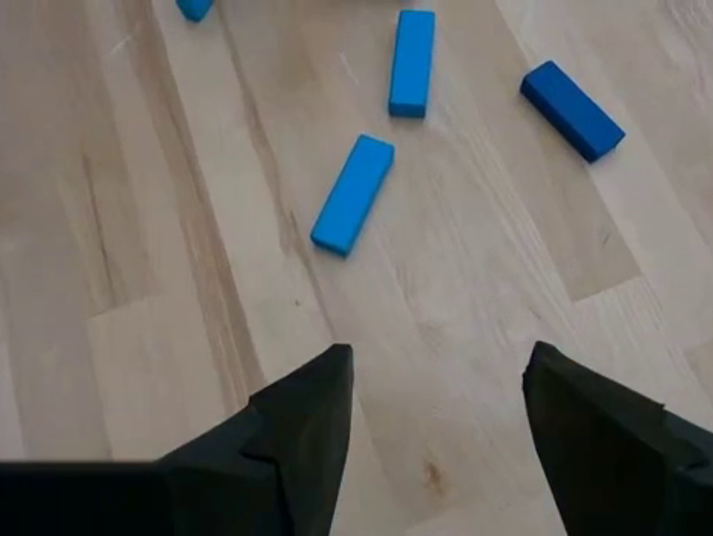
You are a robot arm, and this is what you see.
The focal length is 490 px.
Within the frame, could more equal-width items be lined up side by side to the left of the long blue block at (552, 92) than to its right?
yes
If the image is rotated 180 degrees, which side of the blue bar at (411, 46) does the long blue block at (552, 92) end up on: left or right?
left
